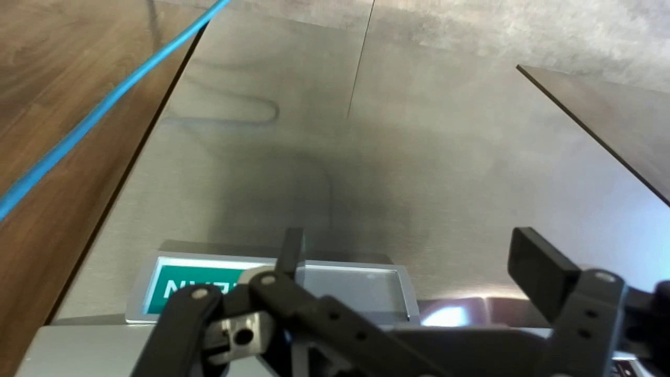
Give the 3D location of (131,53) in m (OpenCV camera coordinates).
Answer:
(-0.262, -0.175, 0.490)

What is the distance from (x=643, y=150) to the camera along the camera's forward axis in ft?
1.901

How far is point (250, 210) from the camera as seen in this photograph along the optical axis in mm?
300

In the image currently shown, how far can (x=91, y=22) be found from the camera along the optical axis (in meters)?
0.536

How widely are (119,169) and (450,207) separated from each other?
0.960 feet

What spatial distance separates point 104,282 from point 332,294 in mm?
138

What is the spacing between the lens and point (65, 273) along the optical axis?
0.241 metres

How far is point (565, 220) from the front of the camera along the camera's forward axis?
38.7 centimetres

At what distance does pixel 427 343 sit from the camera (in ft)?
0.291

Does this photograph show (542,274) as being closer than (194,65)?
Yes

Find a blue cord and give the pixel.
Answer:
(105, 106)

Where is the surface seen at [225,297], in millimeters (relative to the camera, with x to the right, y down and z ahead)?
(-33, 31, 113)

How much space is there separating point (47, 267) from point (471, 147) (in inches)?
16.64

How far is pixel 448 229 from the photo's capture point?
335 mm

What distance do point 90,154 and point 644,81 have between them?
1191 millimetres

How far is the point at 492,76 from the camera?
700mm

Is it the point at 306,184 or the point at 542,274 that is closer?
the point at 542,274

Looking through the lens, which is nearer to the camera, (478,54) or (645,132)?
(645,132)
